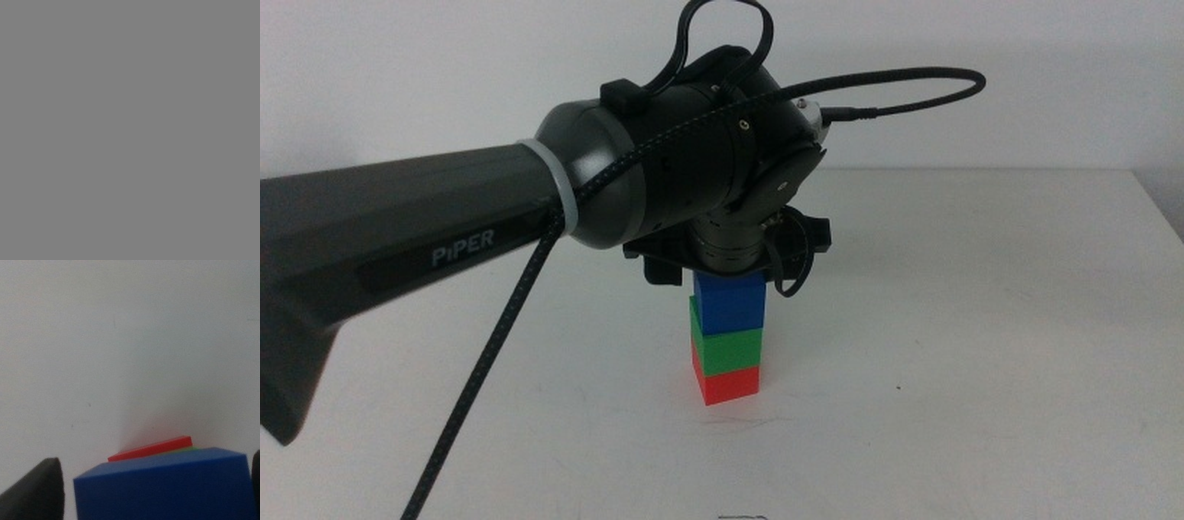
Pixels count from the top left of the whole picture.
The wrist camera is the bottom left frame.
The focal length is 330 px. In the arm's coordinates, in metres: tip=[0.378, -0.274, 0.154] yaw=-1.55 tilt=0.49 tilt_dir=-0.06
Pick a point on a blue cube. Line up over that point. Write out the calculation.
Blue cube: at (162, 489)
Going straight down, the gripper lands at: (162, 480)
Error right in the image ≈ -0.002 m
Error up in the image ≈ 0.000 m
Image right, in the arm's axes = (cos(yaw), sin(yaw)) = (cos(-1.55), sin(-1.55)) = (0.021, -1.000)
Image up, in the arm's axes = (-sin(yaw), cos(yaw)) = (1.000, 0.021)
Move = error right × image right + error up × image up = -0.002 × (0.021, -1.000) + 0.000 × (1.000, 0.021) = (0.000, 0.002) m
Target = tip + move = (0.378, -0.274) + (0.000, 0.002) = (0.378, -0.272) m
Length of the move = √(0.000² + 0.002²) = 0.002 m
Lined up before the move (within 0.02 m)? 0.002 < 0.02, so yes
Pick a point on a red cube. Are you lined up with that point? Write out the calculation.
Red cube: at (151, 448)
Going straight down, the gripper lands at: (162, 480)
Error right in the image ≈ 0.000 m
Error up in the image ≈ 0.007 m
Image right, in the arm's axes = (cos(yaw), sin(yaw)) = (cos(-1.55), sin(-1.55)) = (0.021, -1.000)
Image up, in the arm's axes = (-sin(yaw), cos(yaw)) = (1.000, 0.021)
Move = error right × image right + error up × image up = 0.000 × (0.021, -1.000) + 0.007 × (1.000, 0.021) = (0.007, 0.000) m
Target = tip + move = (0.378, -0.274) + (0.007, 0.000) = (0.385, -0.274) m
Length of the move = √(0.007² + 0.000²) = 0.007 m
Lined up (within 0.02 m)? 0.007 < 0.02, so yes
